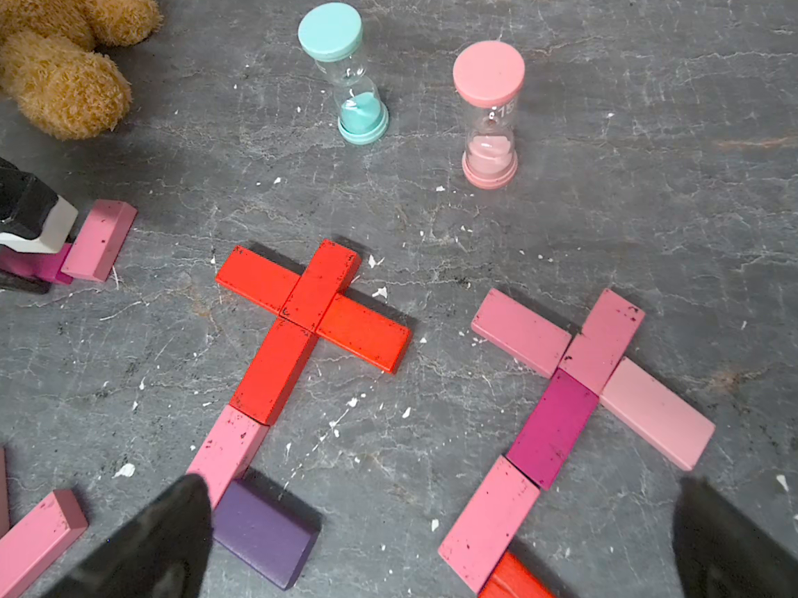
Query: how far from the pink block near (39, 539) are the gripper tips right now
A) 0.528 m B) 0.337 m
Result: B)
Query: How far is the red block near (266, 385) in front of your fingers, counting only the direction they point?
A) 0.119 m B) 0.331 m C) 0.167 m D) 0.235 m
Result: C)
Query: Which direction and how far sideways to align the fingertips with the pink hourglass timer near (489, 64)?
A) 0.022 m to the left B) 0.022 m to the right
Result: B)
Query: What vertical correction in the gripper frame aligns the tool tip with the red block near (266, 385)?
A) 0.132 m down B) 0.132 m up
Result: A)
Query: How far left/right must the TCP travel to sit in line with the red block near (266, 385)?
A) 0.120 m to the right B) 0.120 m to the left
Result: B)
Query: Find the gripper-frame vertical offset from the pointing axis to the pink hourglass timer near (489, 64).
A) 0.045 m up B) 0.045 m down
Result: A)
